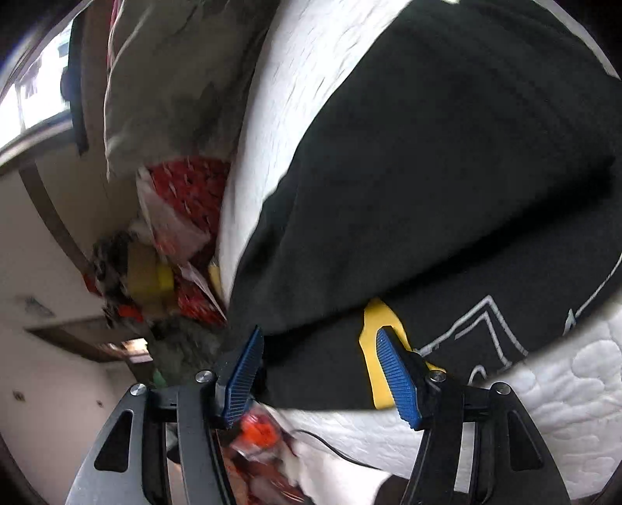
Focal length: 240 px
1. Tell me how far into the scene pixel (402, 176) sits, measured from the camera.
About 8.5 cm.
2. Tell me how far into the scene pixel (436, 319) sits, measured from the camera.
About 8.5 cm.
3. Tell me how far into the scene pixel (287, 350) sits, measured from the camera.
About 22.6 cm.
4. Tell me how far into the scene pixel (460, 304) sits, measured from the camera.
About 7.5 cm.
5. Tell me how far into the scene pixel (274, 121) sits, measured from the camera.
About 19.1 cm.
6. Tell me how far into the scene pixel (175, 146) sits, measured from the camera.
About 32.2 cm.
